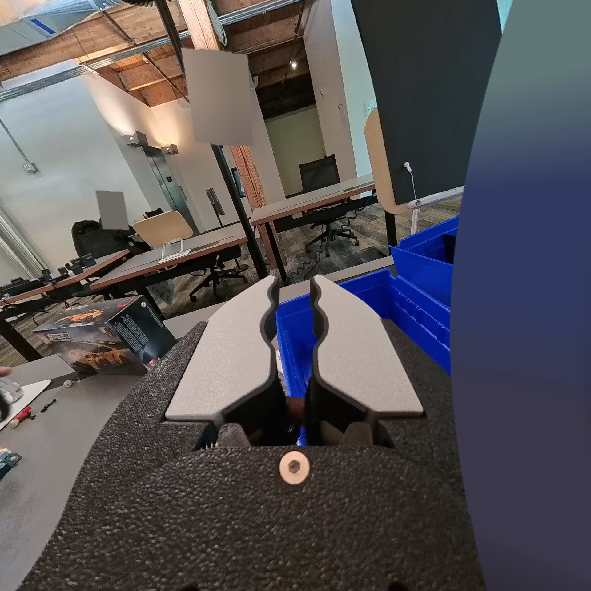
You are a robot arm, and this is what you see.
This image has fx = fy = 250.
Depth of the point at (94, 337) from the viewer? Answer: About 1.6 ft.
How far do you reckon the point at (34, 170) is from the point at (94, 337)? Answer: About 17.6 ft.
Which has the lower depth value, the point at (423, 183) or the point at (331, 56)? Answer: The point at (423, 183).
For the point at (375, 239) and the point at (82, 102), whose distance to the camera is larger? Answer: The point at (82, 102).
